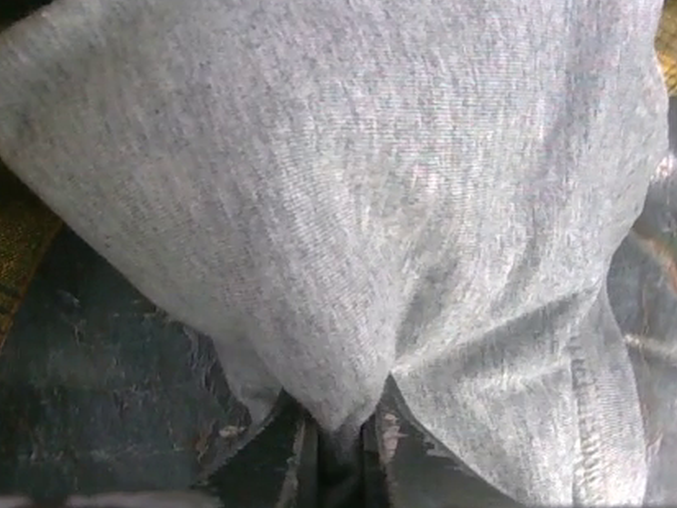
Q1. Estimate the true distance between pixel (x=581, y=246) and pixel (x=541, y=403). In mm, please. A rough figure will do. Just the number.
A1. 42

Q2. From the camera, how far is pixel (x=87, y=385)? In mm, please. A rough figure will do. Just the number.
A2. 146

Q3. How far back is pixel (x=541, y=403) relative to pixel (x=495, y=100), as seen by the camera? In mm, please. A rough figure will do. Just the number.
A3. 40

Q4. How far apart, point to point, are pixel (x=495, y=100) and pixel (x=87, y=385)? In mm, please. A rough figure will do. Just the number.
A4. 108

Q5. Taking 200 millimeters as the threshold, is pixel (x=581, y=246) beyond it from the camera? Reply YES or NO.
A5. NO

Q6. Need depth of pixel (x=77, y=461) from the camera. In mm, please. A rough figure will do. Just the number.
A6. 145

